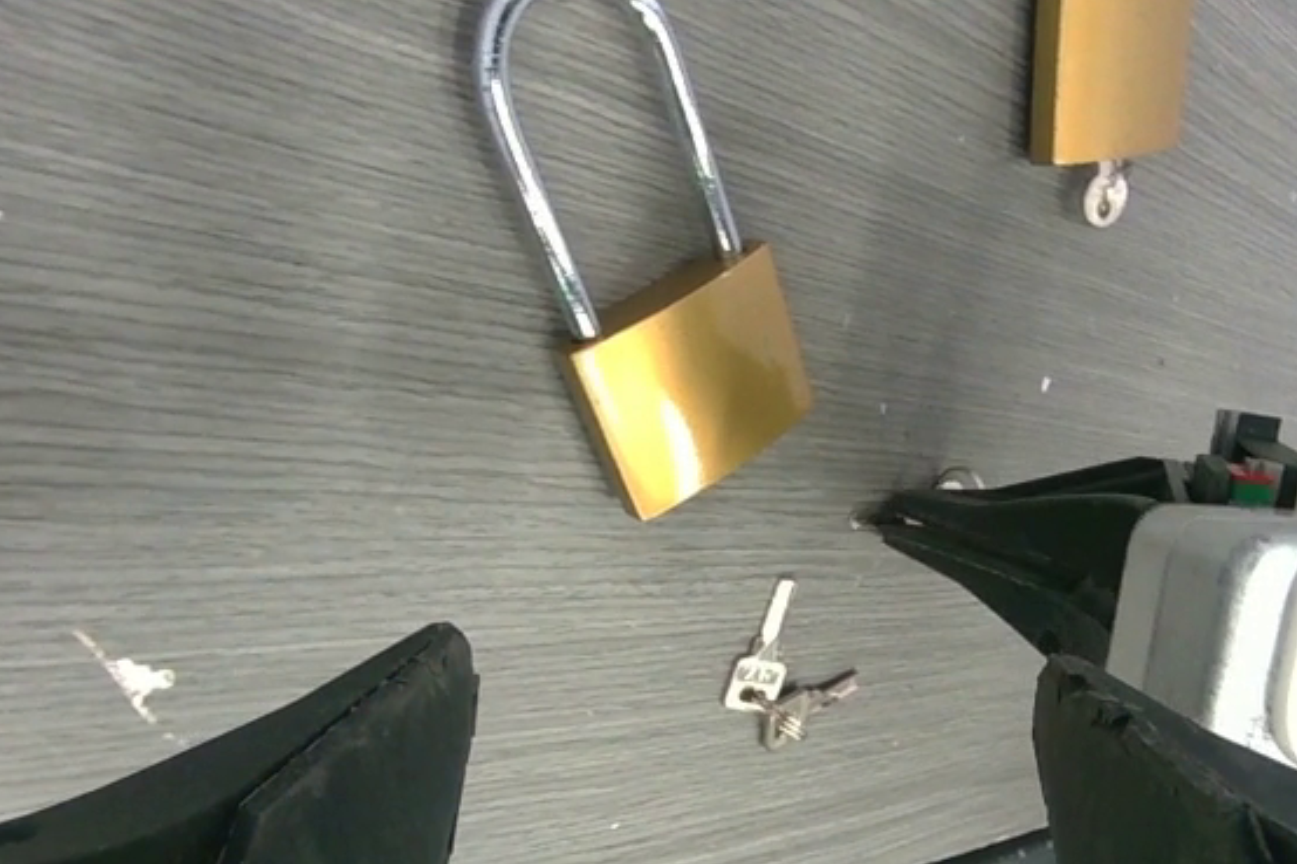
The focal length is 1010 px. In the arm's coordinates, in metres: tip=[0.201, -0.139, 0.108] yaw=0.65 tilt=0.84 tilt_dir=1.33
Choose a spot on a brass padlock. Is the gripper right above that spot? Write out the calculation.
Brass padlock: pixel (682, 371)
Spot straight below the gripper: (463, 494)
Gap right in the image ≈ 0.048 m
Gap up in the image ≈ 0.023 m
Image right, in the arm's axes = (cos(yaw), sin(yaw)) = (cos(0.65), sin(0.65)) = (0.796, 0.605)
Image up, in the arm's axes = (-sin(yaw), cos(yaw)) = (-0.605, 0.796)
Move = gap right · image right + gap up · image up = 0.048 · (0.796, 0.605) + 0.023 · (-0.605, 0.796) = (0.024, 0.047) m
Goal = tip + move = (0.201, -0.139) + (0.024, 0.047) = (0.225, -0.092) m
Length of the move = √(0.024² + 0.047²) = 0.053 m
Lined up (within 0.02 m)? 0.053 ≥ 0.02, so no
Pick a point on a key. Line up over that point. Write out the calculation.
Key: pixel (757, 675)
Spot straight below the gripper: (463, 494)
Gap right in the image ≈ 0.082 m
Gap up in the image ≈ -0.075 m
Image right, in the arm's axes = (cos(yaw), sin(yaw)) = (cos(0.65), sin(0.65)) = (0.796, 0.605)
Image up, in the arm's axes = (-sin(yaw), cos(yaw)) = (-0.605, 0.796)
Move = gap right · image right + gap up · image up = 0.082 · (0.796, 0.605) + (-0.075) · (-0.605, 0.796) = (0.111, -0.010) m
Goal = tip + move = (0.201, -0.139) + (0.111, -0.010) = (0.312, -0.149) m
Length of the move = √(0.111² + (-0.010)²) = 0.111 m
Lined up before moving (within 0.02 m)? 0.111 ≥ 0.02, so no
